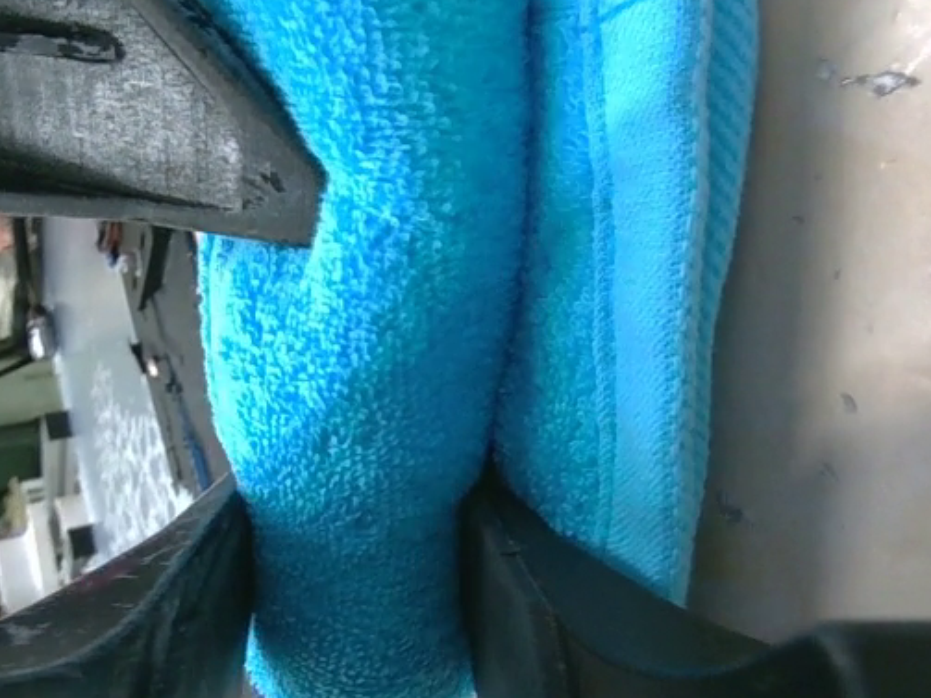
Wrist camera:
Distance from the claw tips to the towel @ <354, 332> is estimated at 48 millimetres.
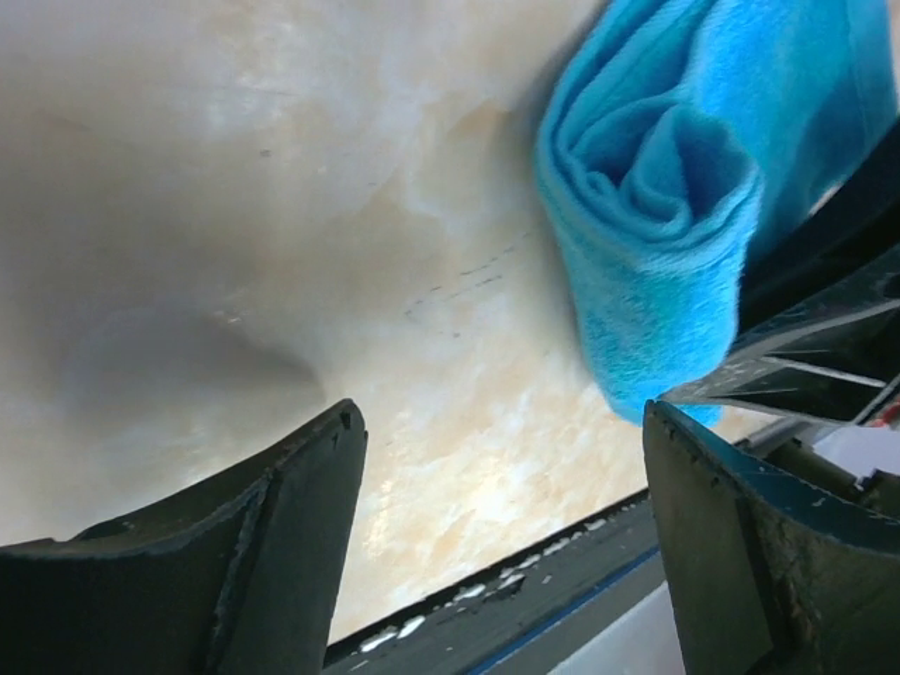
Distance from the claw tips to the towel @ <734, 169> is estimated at 83 millimetres.
